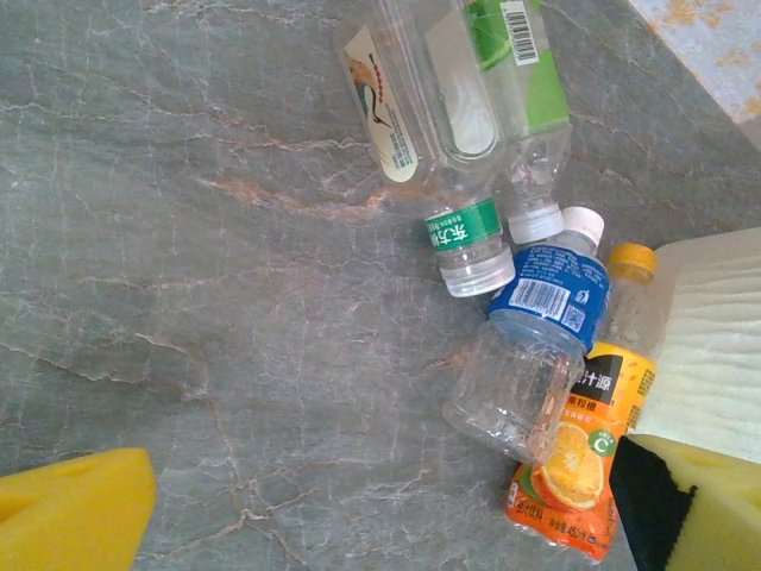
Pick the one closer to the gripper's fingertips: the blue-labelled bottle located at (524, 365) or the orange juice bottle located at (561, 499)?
The blue-labelled bottle
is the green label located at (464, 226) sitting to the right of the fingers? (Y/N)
Y
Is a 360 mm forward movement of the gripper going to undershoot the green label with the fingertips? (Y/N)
N
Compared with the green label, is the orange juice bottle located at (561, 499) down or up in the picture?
Down
